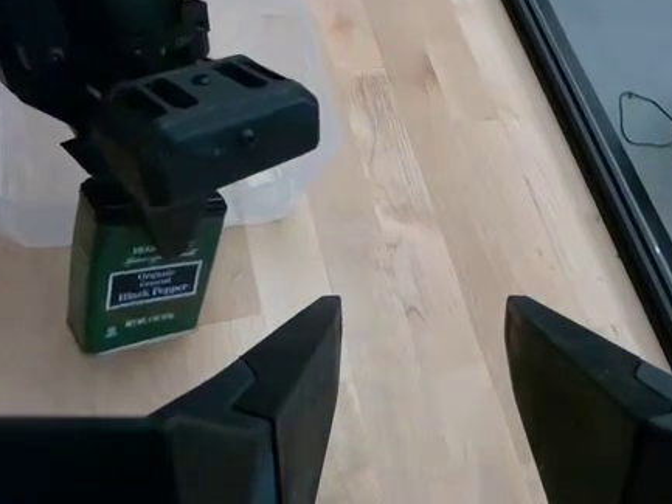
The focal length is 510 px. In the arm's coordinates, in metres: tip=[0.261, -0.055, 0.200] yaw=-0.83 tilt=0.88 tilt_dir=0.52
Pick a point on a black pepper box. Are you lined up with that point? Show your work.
Black pepper box: at (142, 281)
Going straight down, the gripper lands at: (297, 426)
Gap right in the picture ~ -0.084 m
Gap up in the picture ~ 0.051 m
Picture right, in the arm's axes = (cos(yaw), sin(yaw)) = (cos(-0.83), sin(-0.83)) = (0.675, -0.738)
Picture up, in the arm's axes = (-sin(yaw), cos(yaw)) = (0.738, 0.675)
Move = gap right * picture right + gap up * picture up = -0.084 * (0.675, -0.738) + 0.051 * (0.738, 0.675) = (-0.019, 0.096) m
Goal = tip + move = (0.261, -0.055) + (-0.019, 0.096) = (0.242, 0.041) m
Length of the move = sqrt((-0.019)**2 + 0.096**2) = 0.098 m
Lined up (within 0.02 m)? 0.098 >= 0.02, so no
